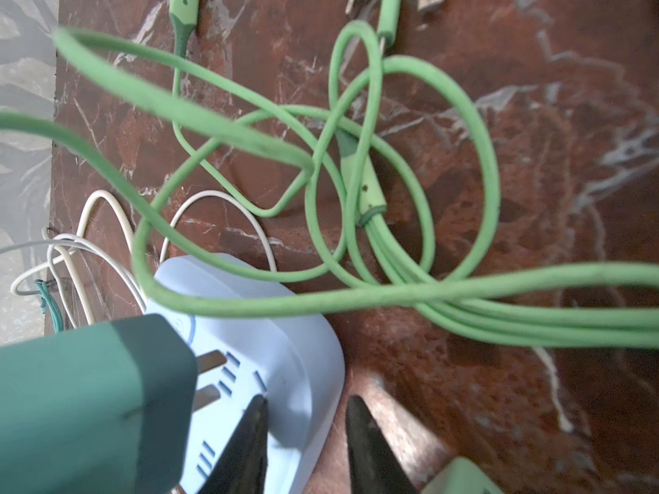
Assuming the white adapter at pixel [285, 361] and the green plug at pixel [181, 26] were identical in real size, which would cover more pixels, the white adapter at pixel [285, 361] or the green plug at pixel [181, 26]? the white adapter
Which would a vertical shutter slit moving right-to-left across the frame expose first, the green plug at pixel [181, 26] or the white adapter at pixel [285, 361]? the white adapter
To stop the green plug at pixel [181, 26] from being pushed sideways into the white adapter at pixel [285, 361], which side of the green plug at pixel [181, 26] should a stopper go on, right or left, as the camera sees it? right
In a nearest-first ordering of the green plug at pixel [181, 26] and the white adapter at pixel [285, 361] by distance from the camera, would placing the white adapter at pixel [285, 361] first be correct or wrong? correct
